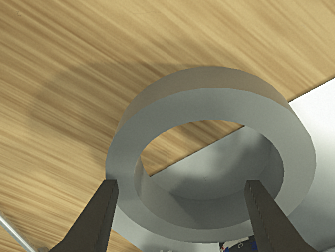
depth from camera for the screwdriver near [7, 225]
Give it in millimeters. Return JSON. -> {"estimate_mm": 184}
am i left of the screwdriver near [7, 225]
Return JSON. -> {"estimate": false}
